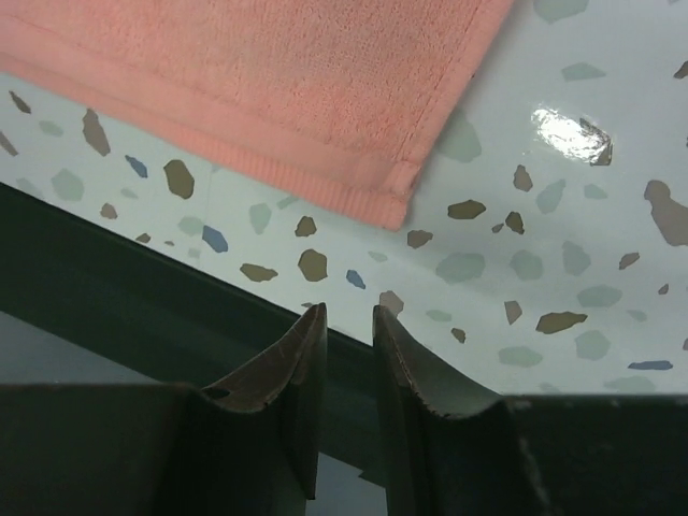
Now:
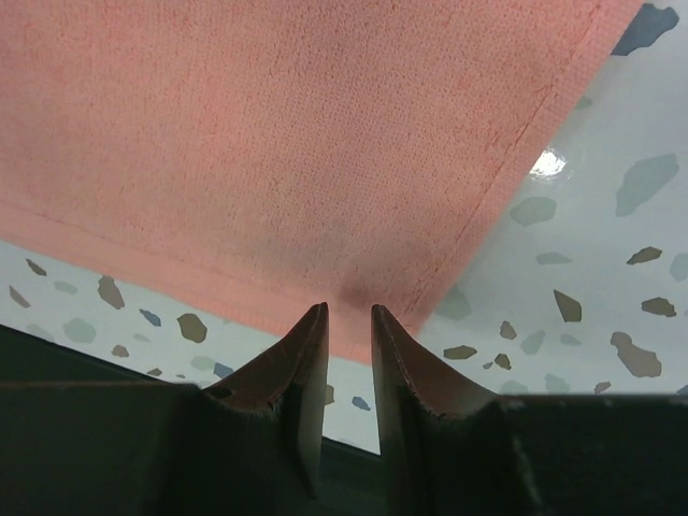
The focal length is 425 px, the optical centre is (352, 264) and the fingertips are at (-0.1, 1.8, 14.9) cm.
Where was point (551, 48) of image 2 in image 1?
out of view
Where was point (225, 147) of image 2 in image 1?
out of view
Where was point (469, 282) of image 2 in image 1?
[479, 106]
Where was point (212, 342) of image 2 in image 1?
[199, 197]
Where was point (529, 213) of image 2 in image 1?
[556, 3]
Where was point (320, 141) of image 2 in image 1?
out of view
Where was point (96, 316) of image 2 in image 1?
[83, 166]
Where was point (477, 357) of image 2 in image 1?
[486, 216]
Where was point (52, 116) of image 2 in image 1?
out of view
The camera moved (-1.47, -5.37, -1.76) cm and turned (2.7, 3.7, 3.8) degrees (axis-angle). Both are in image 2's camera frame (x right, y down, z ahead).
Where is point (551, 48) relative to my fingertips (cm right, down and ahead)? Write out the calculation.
Match in image 1: out of view, so can't triangulate
Depth by eye ≈ 11.0 cm
Right of the camera = (x − centre x) × depth ÷ focal length = (551 − 352) × 11.0 ÷ 425 = 5.2 cm
Down from the camera = (y − centre y) × depth ÷ focal length = (48 − 264) × 11.0 ÷ 425 = -5.6 cm
From the fingertips = (right, down, depth) − fingertips = (5.2, -5.6, 11.0) − (-0.1, 1.8, 14.9) = (5.3, -7.4, -3.9) cm
Between the fingers? no
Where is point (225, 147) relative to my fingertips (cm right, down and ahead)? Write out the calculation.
Match in image 1: out of view, so can't triangulate
Depth by eye ≈ 13.9 cm
Right of the camera = (x − centre x) × depth ÷ focal length = (225 − 352) × 13.9 ÷ 425 = -4.2 cm
Down from the camera = (y − centre y) × depth ÷ focal length = (147 − 264) × 13.9 ÷ 425 = -3.8 cm
From the fingertips = (right, down, depth) − fingertips = (-4.2, -3.8, 13.9) − (-0.1, 1.8, 14.9) = (-4.1, -5.6, -1.0) cm
Between the fingers? no
